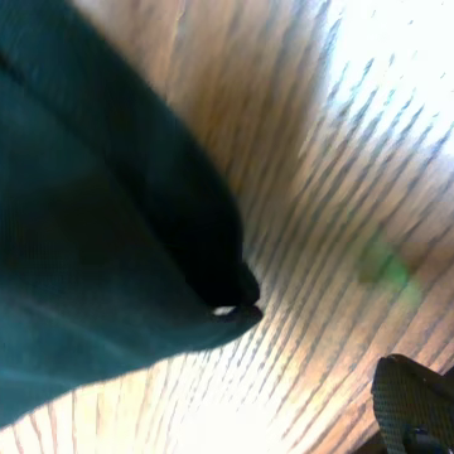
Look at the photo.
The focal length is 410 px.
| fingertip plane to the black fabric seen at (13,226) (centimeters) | 2.3 |
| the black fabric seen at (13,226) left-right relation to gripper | left |
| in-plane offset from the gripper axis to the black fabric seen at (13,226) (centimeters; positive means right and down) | (-4.3, -2.7) |
